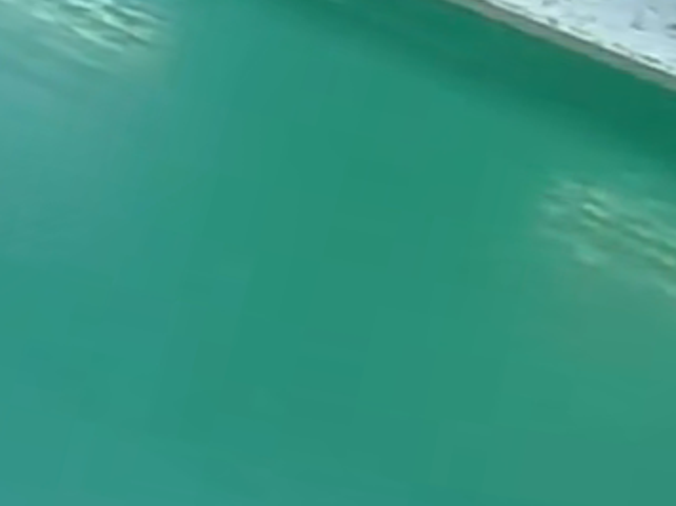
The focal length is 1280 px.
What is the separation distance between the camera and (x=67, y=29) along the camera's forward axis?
46.9cm

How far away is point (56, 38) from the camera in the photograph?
0.47 metres

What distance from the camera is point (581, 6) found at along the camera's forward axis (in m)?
0.50

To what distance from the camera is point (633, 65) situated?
0.49m

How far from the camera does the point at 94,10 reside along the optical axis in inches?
18.77
